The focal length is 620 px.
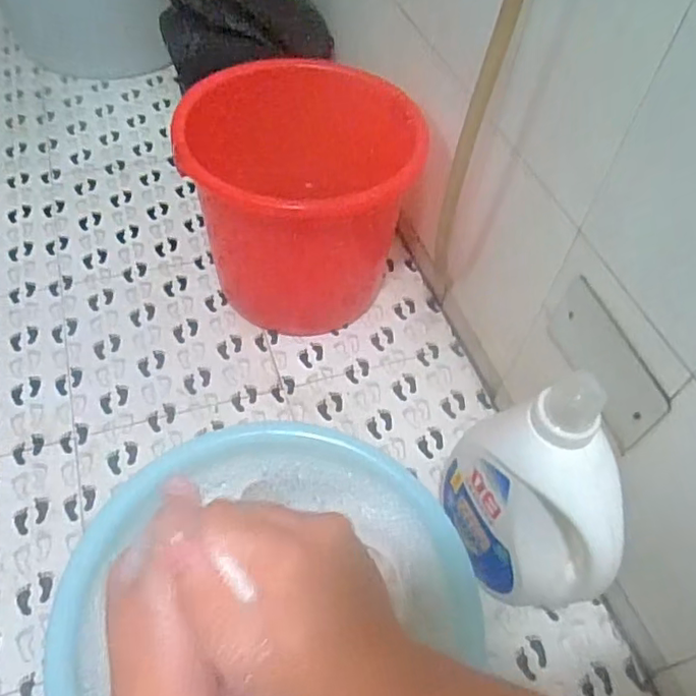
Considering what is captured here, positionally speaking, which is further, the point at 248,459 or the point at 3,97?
the point at 3,97

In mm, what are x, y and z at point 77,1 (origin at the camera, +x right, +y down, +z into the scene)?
(-613, -786, 1403)

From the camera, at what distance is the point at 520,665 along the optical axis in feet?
2.408

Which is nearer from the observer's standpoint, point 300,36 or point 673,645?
point 673,645

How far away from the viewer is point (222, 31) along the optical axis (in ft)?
4.244

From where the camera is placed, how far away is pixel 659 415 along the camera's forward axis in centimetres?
62.3

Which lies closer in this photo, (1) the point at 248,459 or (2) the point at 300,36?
(1) the point at 248,459

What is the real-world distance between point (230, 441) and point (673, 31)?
20.97 inches

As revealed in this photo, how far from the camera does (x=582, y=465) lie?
58.0cm

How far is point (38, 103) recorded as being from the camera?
4.375ft

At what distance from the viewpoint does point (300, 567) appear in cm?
26.8

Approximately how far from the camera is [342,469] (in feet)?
1.983

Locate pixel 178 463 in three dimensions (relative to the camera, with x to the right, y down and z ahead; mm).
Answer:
(-163, 111, 595)

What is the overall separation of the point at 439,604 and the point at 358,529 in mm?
99

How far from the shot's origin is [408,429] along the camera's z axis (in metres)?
0.921

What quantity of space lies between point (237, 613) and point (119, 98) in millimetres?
1360

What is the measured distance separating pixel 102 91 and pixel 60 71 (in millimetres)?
148

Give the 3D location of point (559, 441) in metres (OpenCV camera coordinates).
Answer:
(0.199, 0.088, 0.582)

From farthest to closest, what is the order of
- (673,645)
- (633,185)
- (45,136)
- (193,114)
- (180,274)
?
(45,136) > (180,274) > (193,114) > (673,645) > (633,185)

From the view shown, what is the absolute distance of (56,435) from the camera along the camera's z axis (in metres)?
0.867

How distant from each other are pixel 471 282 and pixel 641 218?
355 mm

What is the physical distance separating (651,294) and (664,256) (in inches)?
1.60

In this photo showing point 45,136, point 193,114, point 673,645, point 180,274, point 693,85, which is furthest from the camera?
point 45,136
